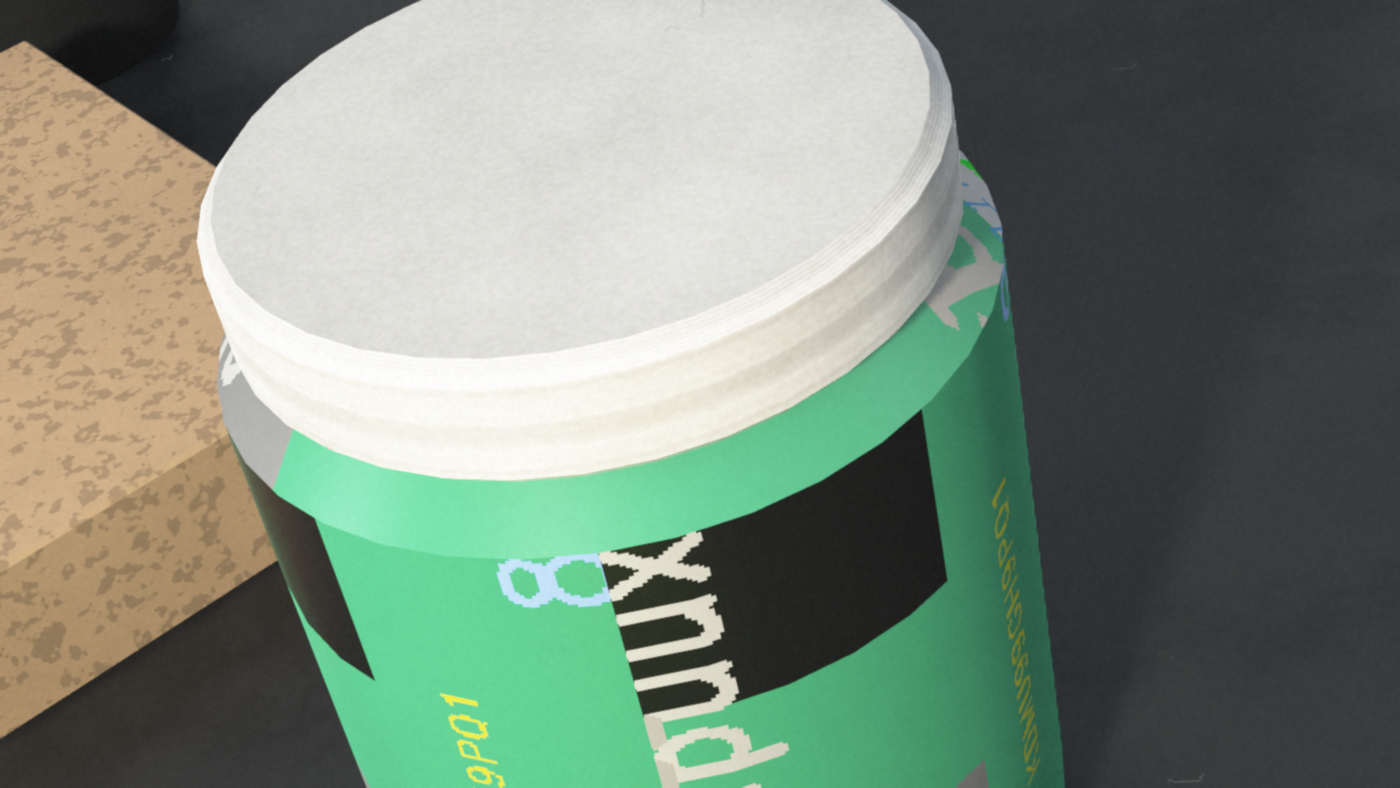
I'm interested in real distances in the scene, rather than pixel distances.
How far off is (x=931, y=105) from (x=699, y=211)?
0.027 metres

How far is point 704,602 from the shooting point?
0.227 meters

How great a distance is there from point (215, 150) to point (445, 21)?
0.215 meters

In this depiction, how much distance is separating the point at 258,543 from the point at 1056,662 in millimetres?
125

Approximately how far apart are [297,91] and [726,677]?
81 millimetres

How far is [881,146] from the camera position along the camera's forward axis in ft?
0.754

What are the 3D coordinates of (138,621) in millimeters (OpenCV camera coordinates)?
(-84, 34, 354)

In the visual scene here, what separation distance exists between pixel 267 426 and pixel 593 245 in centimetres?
4.1

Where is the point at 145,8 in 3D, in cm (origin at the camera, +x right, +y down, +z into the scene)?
(-11.8, -8.2, 50.0)

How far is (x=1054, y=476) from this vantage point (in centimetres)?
35.1

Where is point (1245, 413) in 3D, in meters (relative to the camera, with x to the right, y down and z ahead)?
(0.082, 0.003, 0.355)

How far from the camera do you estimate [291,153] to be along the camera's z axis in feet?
0.816

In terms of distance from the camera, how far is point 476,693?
23.7cm

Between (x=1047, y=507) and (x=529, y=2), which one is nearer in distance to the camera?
(x=529, y=2)

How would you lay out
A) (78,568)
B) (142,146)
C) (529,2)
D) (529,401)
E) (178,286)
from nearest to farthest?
(529,401), (529,2), (78,568), (178,286), (142,146)

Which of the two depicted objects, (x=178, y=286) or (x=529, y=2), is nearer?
(x=529, y=2)

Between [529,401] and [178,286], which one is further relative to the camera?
[178,286]

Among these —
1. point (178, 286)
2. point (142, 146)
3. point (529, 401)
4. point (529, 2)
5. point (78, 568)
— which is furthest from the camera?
point (142, 146)

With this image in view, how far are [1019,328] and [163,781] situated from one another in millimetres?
151

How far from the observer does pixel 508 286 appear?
0.223m

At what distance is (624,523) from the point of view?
0.726 feet

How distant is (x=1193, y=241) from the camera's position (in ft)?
1.280

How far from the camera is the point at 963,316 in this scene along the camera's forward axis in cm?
23.7
